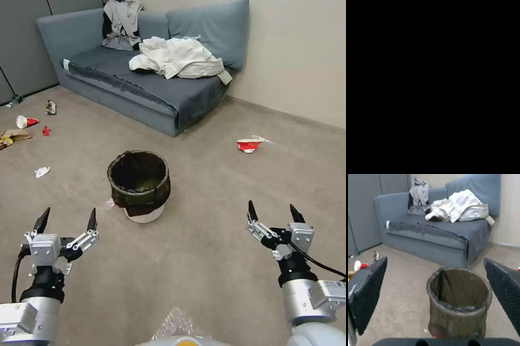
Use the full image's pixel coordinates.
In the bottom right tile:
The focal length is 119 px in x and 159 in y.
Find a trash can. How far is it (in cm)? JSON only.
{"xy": [459, 304], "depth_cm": 63.1}
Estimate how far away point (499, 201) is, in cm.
132.0
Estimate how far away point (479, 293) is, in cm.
52.7
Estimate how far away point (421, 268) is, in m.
1.21
